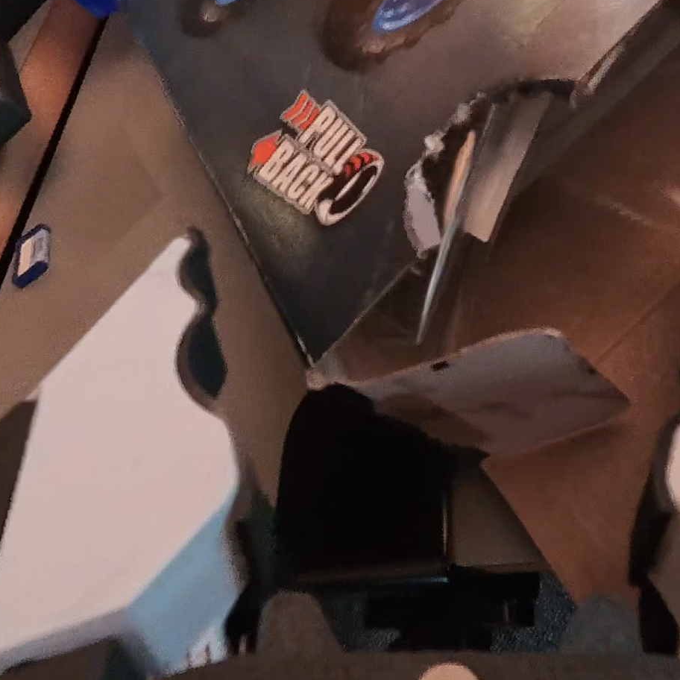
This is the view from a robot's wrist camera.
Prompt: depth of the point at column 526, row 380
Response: About 4.8 in.

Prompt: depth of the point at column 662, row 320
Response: About 5.1 in.

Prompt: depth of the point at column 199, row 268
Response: About 5.0 in.

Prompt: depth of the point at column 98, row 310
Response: About 12.6 in.

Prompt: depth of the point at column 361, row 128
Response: About 5.6 in.

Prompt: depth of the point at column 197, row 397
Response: About 3.8 in.

